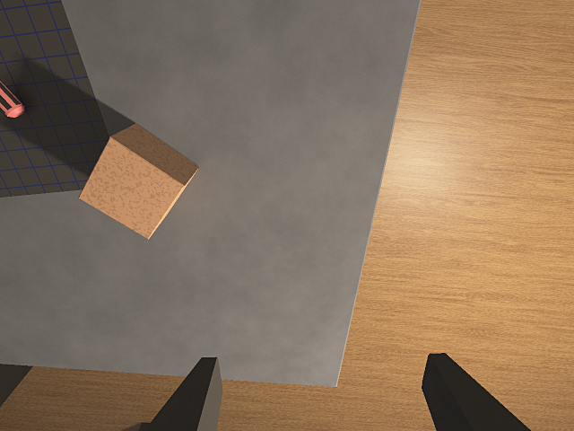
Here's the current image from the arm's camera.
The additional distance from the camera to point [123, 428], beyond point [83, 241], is 1.258 metres.
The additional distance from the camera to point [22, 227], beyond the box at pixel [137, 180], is 0.080 metres.
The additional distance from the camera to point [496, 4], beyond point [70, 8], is 0.533 metres.
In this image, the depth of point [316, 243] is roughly 0.348 metres.
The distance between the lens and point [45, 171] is 0.317 metres.
